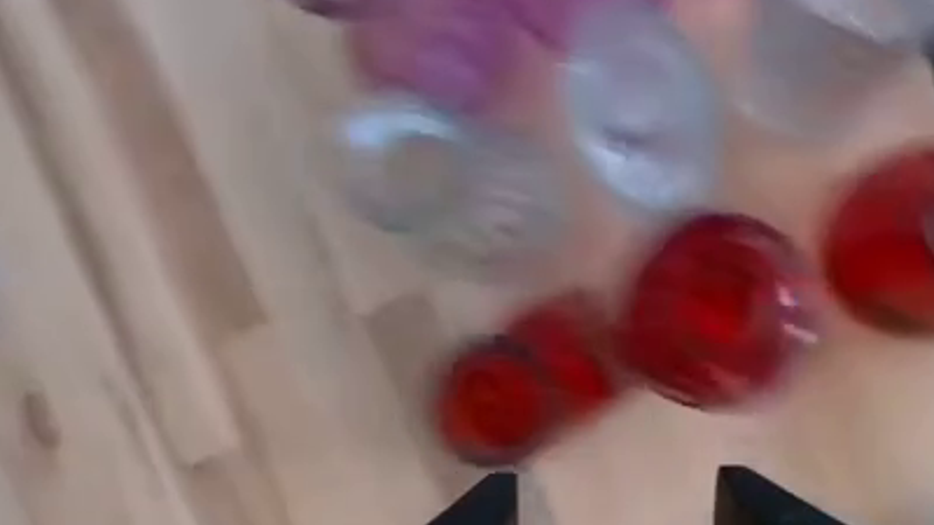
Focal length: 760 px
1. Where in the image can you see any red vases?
(x=722, y=302)
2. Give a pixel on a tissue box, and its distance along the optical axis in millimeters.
The camera can't see the tissue box from here.
